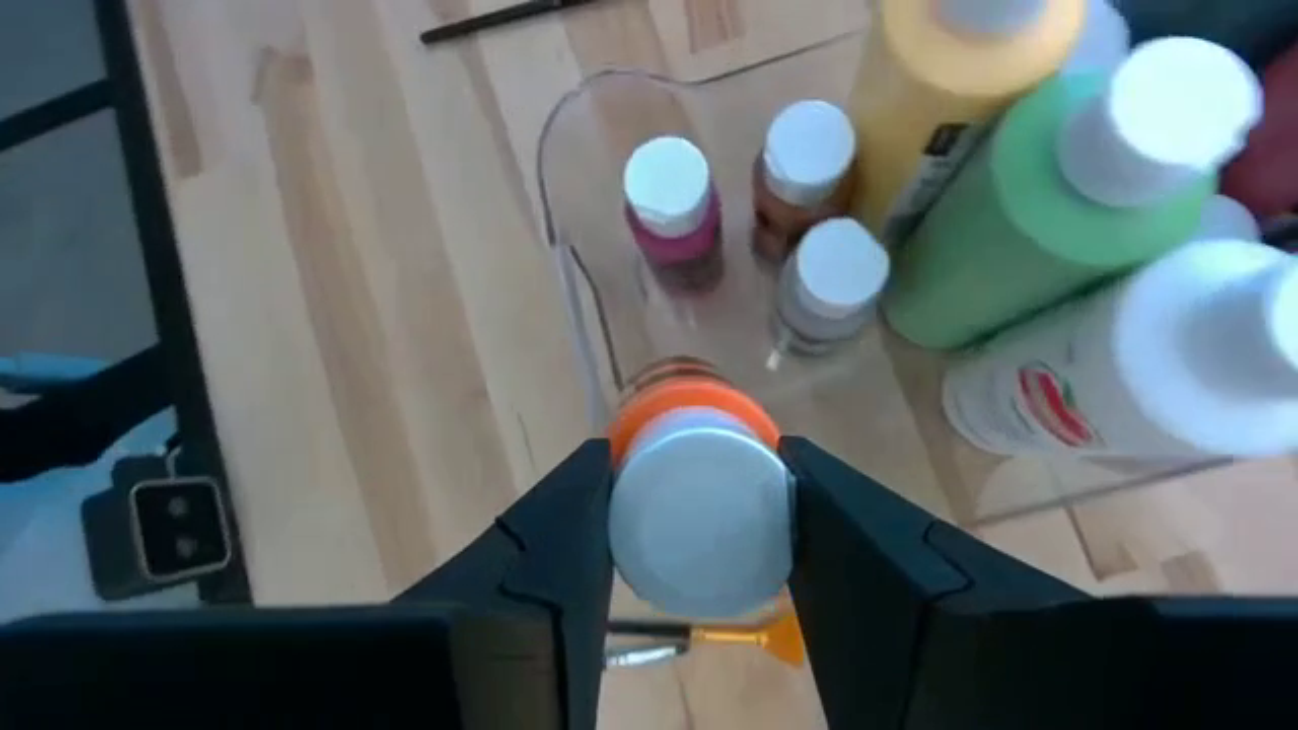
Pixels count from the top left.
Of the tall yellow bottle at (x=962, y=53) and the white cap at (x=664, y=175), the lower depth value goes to the tall yellow bottle.
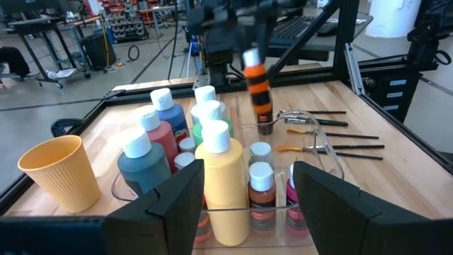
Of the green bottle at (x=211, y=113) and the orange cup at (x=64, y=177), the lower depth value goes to the green bottle.
